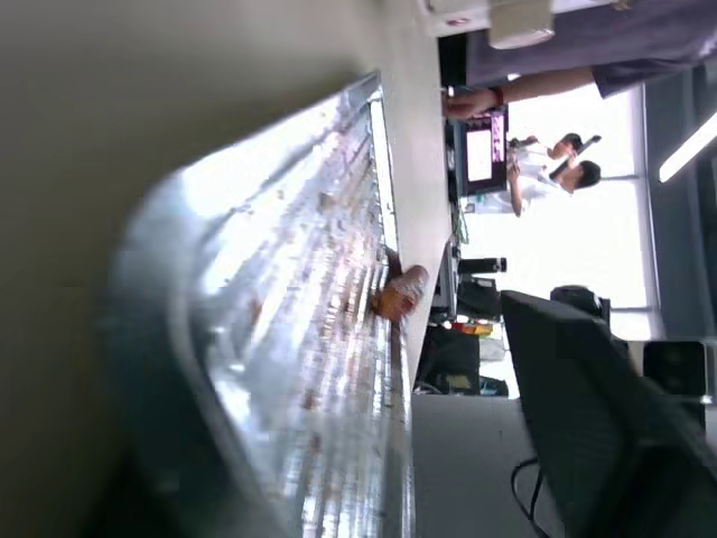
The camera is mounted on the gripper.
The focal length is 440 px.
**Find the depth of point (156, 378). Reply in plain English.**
In camera coordinates, point (156, 378) has a depth of 8 cm.

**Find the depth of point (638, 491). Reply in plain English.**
In camera coordinates, point (638, 491) has a depth of 7 cm.

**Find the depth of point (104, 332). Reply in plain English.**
In camera coordinates, point (104, 332) has a depth of 8 cm.

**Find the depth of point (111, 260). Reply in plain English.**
In camera coordinates, point (111, 260) has a depth of 8 cm.

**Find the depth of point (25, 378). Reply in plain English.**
In camera coordinates, point (25, 378) has a depth of 7 cm.

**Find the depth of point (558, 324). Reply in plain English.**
In camera coordinates, point (558, 324) has a depth of 8 cm.

